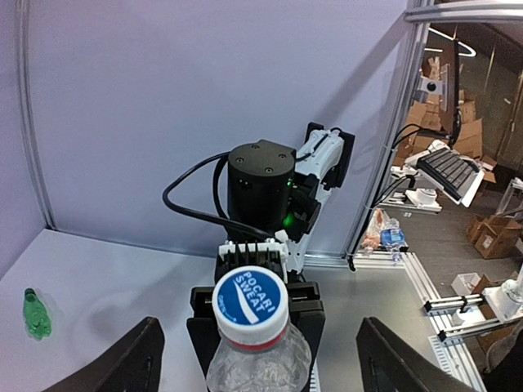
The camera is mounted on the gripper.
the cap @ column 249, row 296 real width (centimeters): 2.8
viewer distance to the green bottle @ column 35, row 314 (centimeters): 43.0
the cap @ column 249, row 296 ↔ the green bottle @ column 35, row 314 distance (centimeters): 63.0
